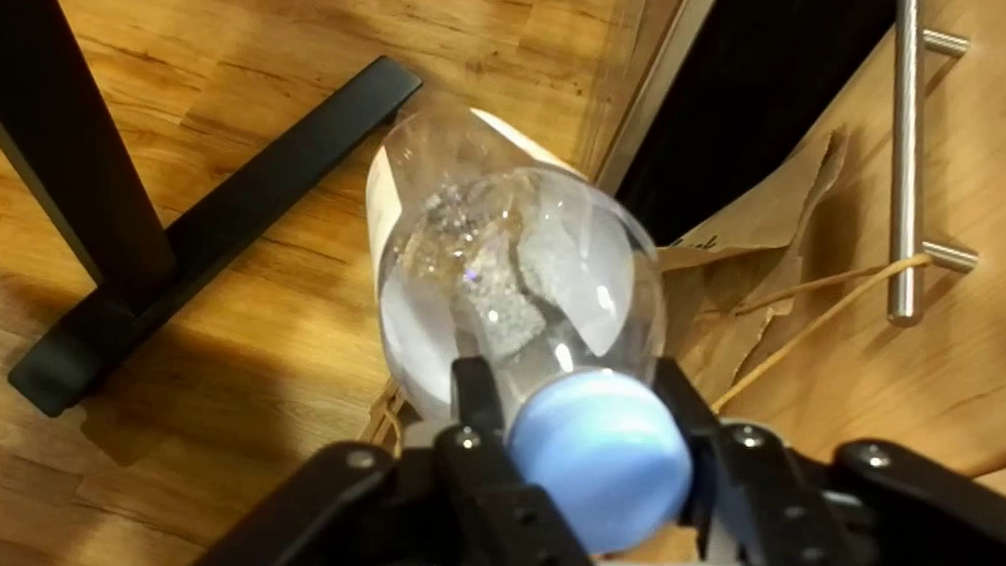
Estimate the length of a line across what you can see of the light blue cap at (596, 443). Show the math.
Actual span ~ 3.4 cm
Opposite edges: (548, 387), (666, 524)
Apparent span = sqrt((666 - 548)**2 + (524 - 387)**2) = 181 px
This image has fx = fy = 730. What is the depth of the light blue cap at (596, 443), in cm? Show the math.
Depth = focal length * actual span / apparent span = 730 * 3.4 / 181 = 13.7 cm
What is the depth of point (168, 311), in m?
0.86
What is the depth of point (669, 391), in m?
0.16
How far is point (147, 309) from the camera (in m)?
0.85
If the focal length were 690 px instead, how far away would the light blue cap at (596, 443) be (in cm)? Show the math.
Depth = focal length * actual span / apparent span = 690 * 3.4 / 181 = 13.0 cm
